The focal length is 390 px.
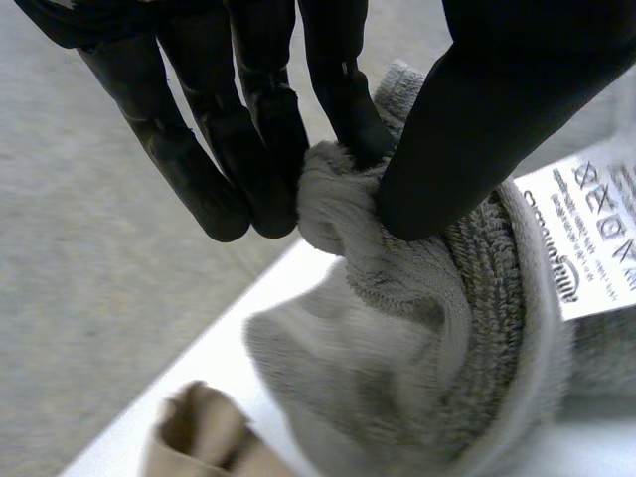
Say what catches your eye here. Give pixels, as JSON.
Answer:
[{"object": "white label", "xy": [596, 229]}]

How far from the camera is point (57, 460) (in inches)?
18.27
